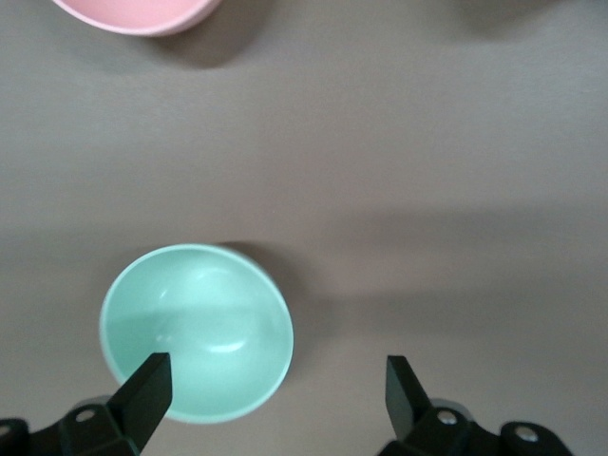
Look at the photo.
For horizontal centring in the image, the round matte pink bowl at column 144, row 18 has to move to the right.
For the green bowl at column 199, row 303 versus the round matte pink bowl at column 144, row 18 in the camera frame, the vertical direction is down.
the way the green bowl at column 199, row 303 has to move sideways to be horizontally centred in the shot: right.
